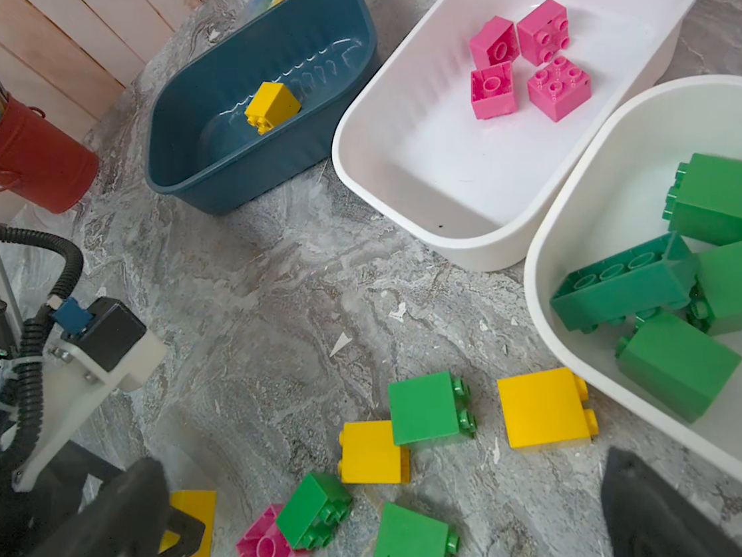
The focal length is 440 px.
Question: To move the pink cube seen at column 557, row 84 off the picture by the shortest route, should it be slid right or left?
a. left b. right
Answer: b

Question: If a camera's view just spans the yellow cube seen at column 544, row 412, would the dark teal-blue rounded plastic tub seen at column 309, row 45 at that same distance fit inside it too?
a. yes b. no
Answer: b

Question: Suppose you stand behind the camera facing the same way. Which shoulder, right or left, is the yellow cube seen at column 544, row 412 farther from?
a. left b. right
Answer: a

